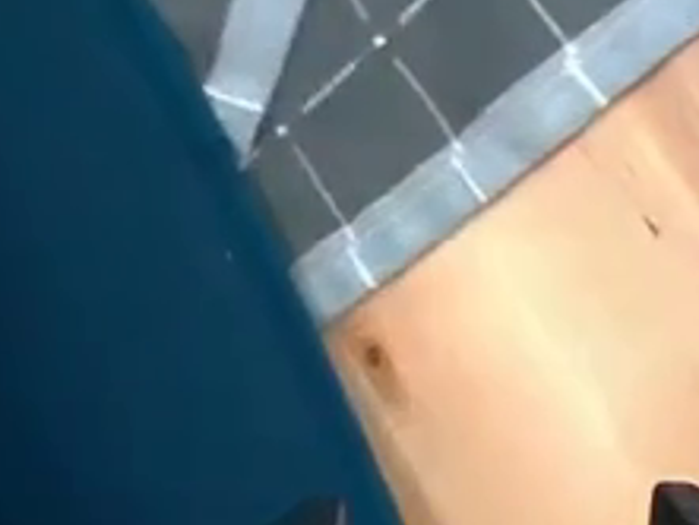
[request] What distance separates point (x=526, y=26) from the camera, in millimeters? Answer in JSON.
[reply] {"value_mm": 231}
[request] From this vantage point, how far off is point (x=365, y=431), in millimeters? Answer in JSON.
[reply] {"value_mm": 240}
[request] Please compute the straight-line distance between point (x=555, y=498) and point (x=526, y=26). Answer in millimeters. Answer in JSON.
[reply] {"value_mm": 105}
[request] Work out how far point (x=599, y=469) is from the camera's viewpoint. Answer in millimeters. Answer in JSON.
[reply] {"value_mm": 216}
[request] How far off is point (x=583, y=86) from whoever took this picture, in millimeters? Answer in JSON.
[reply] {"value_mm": 224}
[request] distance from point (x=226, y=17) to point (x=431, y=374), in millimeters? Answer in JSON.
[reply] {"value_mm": 107}
